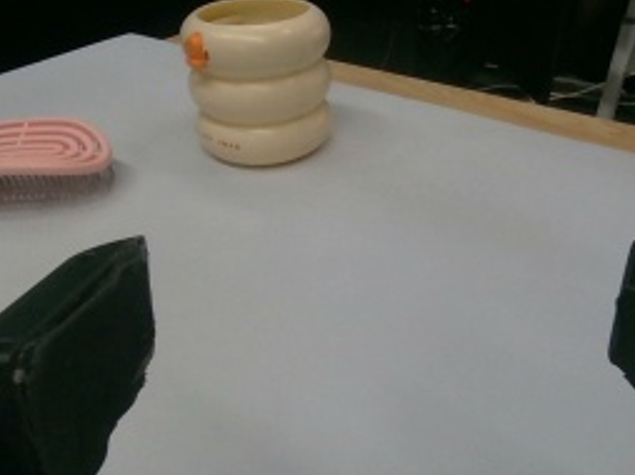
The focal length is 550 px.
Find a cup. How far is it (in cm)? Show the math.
Pixel: (258, 81)
Edge pixels: (191, 81), (328, 81)
Size in pixels = 328 − 191 = 137 px
True size ≈ 9.4 cm
Depth = focal length × true size ÷ size in pixels = 550 × 9.4 ÷ 137 = 37.7 cm
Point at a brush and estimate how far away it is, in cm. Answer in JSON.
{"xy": [11, 156], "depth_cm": 35.0}
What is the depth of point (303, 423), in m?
0.22
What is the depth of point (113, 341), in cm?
7.7
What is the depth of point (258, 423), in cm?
22.3
